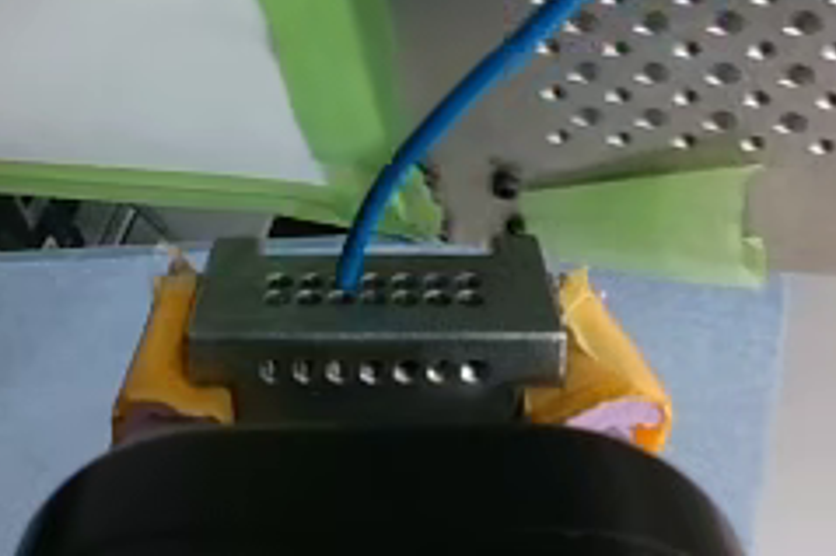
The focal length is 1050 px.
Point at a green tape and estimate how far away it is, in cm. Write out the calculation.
Position in the image: (655, 225)
Opposite edges: (529, 227), (743, 227)
Size in the image = 743 - 529 = 214 px
Actual size ≈ 7.5 cm
Depth = focal length · actual size / size in the image = 1050 · 7.5 / 214 = 36.8 cm
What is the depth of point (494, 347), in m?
0.113
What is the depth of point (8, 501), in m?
0.566
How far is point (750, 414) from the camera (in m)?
0.465
